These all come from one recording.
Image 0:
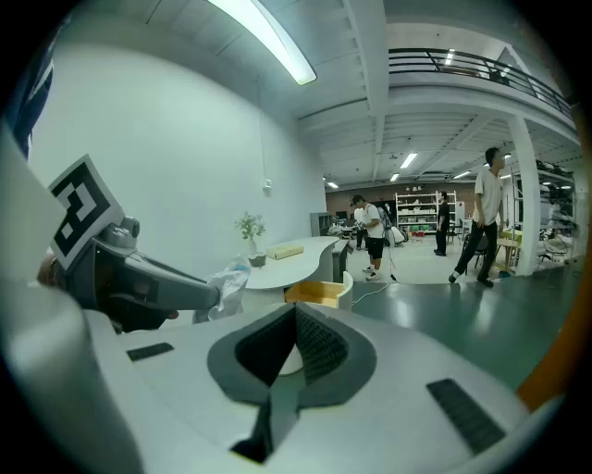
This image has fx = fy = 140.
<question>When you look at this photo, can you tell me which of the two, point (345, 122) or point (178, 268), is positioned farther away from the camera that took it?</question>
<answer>Point (345, 122) is further.</answer>
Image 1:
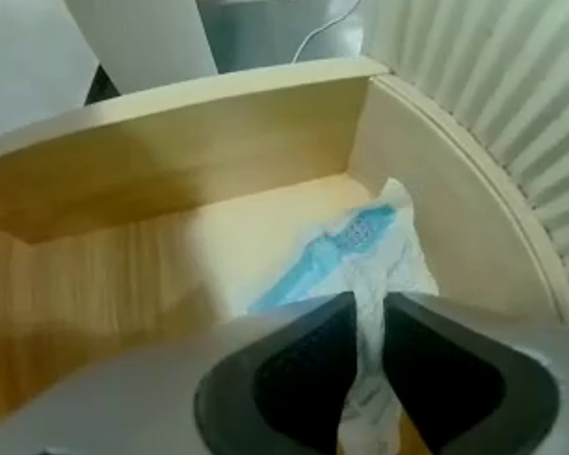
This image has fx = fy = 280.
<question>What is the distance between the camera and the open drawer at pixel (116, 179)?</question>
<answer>Close to 15 cm.</answer>
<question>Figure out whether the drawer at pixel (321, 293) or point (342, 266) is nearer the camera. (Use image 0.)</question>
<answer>Closer: the drawer at pixel (321, 293)</answer>
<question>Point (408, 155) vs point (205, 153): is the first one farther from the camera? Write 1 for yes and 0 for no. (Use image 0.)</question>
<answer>1</answer>
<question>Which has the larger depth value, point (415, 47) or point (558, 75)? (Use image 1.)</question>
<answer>That would be point (415, 47).</answer>
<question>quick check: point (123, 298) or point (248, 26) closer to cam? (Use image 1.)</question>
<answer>That's point (123, 298).</answer>
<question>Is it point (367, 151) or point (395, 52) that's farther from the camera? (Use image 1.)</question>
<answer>Point (367, 151) sits farther back.</answer>
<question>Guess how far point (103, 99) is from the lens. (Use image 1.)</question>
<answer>Roughly 92 cm from the viewpoint.</answer>
